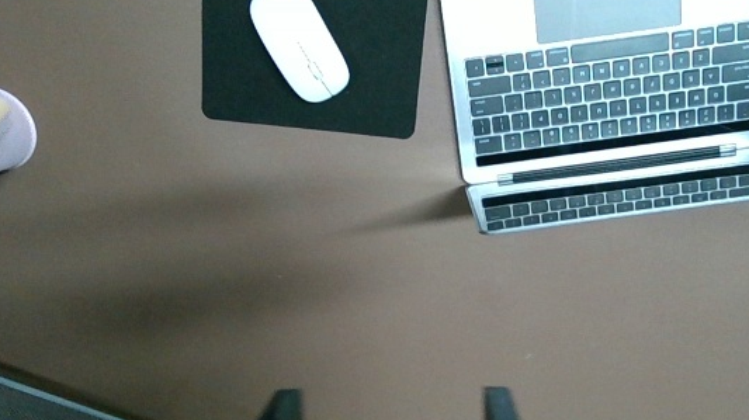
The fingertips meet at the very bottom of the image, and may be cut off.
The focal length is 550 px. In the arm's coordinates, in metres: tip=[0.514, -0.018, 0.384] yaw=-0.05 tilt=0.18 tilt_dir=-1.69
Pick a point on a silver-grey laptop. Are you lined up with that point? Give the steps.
Silver-grey laptop: pixel (609, 55)
Going straight down, the gripper lands at: (421, 167)
Error right in the image ≈ 0.178 m
Error up in the image ≈ 0.104 m
Image right, in the arm's axes = (cos(yaw), sin(yaw)) = (cos(-0.05), sin(-0.05)) = (0.999, -0.050)
Image up, in the arm's axes = (-sin(yaw), cos(yaw)) = (0.050, 0.999)
Move = error right * image right + error up * image up = 0.178 * (0.999, -0.050) + 0.104 * (0.050, 0.999) = (0.183, 0.095) m
New position = tip + move = (0.514, -0.018) + (0.183, 0.095) = (0.697, 0.077) m
Length of the move = sqrt(0.183^2 + 0.095^2) = 0.206 m
Lined up (within 0.02 m)? 0.206 >= 0.02, so no
